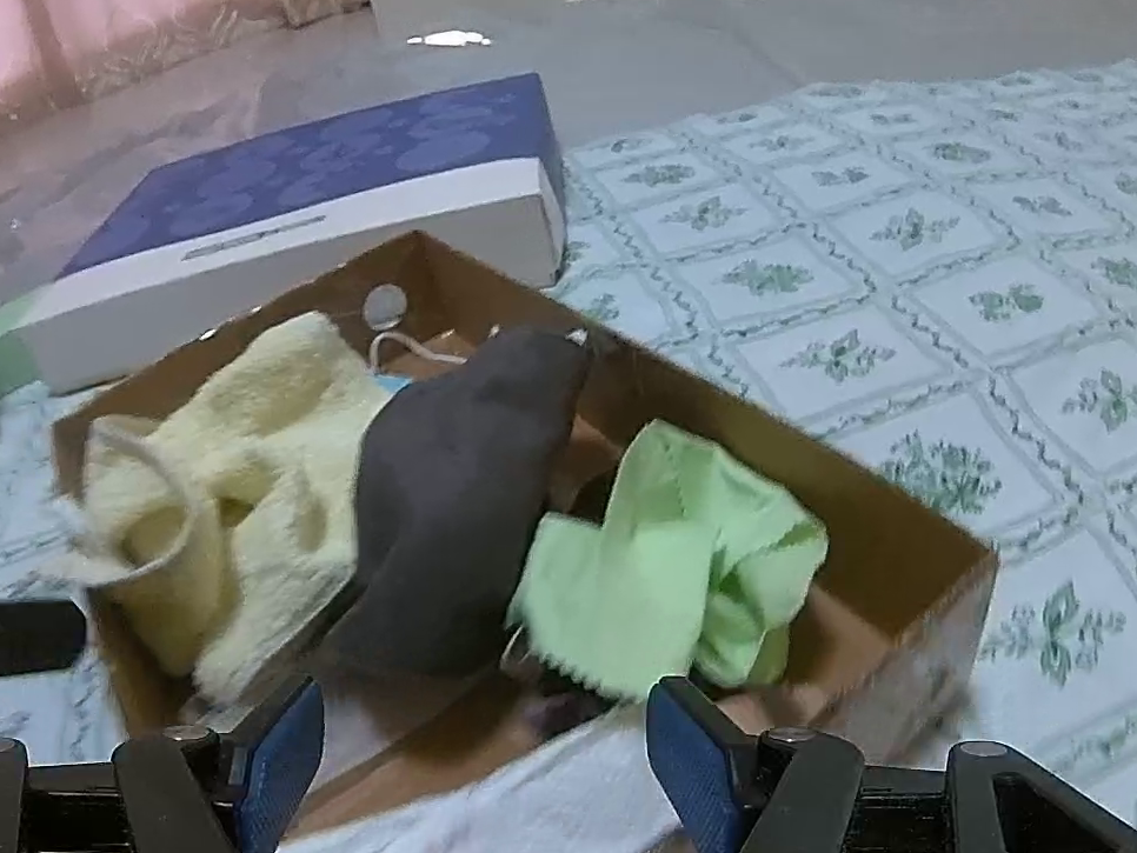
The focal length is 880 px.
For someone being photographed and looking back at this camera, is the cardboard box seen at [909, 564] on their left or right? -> left
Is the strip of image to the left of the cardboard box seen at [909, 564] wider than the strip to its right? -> yes
